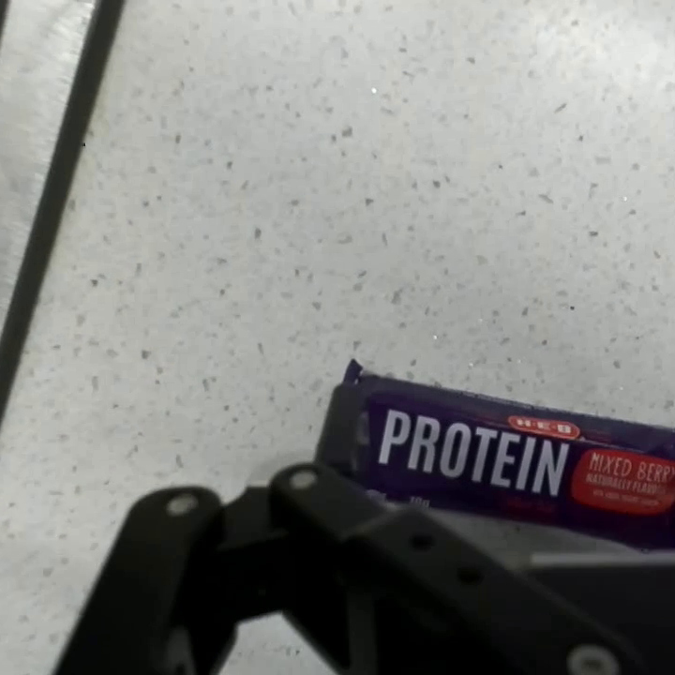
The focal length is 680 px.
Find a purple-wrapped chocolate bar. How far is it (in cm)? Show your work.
Location: (635, 484)
Opposite edges: (533, 521), (553, 409)
Size in pixels = √((553 - 533)² + (521 - 409)²) = 114 px
True size ≈ 3.5 cm
Distance = focal length × true size / size in pixels = 680 × 3.5 / 114 = 20.9 cm
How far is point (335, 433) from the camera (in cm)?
13.3
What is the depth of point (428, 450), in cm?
20.8
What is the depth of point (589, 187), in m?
0.21
